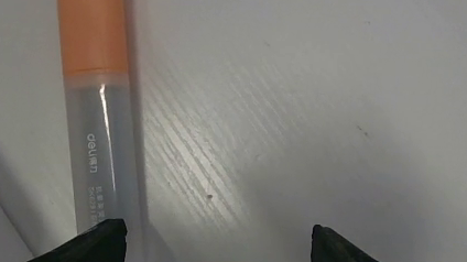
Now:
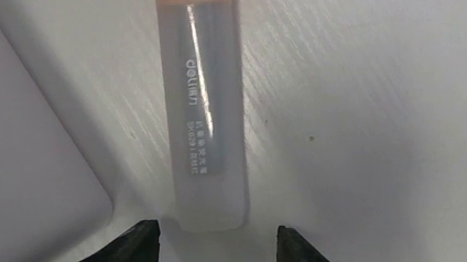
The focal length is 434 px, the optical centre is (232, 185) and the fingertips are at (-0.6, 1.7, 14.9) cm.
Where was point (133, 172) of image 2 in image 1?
[53, 232]
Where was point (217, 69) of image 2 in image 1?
[116, 142]
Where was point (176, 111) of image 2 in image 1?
[79, 179]
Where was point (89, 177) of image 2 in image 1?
[10, 240]
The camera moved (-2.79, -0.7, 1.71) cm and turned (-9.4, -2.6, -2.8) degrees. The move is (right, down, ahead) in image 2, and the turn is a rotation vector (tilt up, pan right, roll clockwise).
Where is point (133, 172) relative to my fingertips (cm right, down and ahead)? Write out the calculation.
Match in image 1: (53, 232)
Lens distortion: small
Without the rotation = (53, 232) rotated by (9.4, 2.6, 2.8) degrees = (76, 152)
Disparity in x = 76 - 133 = -57 px
Pixels from centre = 76 - 232 = -156 px
Depth = (focal length × move right - pixels from centre × move ahead) / disparity = (434 × (-2.79) - (-156) × 1.71) / (-57) = (-1210.86 - (-266.76)) / (-57) = -944.1 / (-57) = 16.6 cm
Right of the camera = (x - centre x) × depth / focal length = (133 - 232) × 16.6 / 434 = -3.8 cm
Down from the camera = (y - centre y) × depth / focal length = (172 - 185) × 16.6 / 434 = -0.5 cm
From the fingertips = (right, down, depth) - fingertips = (-3.8, -0.5, 16.6) - (-0.6, 1.7, 14.9) = (-3.2, -2.2, 1.7) cm
Between the fingers? no
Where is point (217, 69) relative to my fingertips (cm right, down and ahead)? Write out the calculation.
Match in image 1: (116, 142)
Lens distortion: small
Without the rotation = (116, 142) rotated by (9.4, 2.6, 2.8) degrees = (138, 64)
Disparity in x = 138 - 217 = -79 px
Pixels from centre = 138 - 232 = -94 px
Depth = (focal length × move right - pixels from centre × move ahead) / disparity = (434 × (-2.79) - (-94) × 1.71) / (-79) = (-1210.86 - (-160.74)) / (-79) = -1050.12 / (-79) = 13.3 cm
Right of the camera = (x - centre x) × depth / focal length = (217 - 232) × 13.3 / 434 = -0.5 cm
Down from the camera = (y - centre y) × depth / focal length = (69 - 185) × 13.3 / 434 = -3.6 cm
From the fingertips = (right, down, depth) - fingertips = (-0.5, -3.6, 13.3) - (-0.6, 1.7, 14.9) = (0.1, -5.3, -1.6) cm
Between the fingers? no
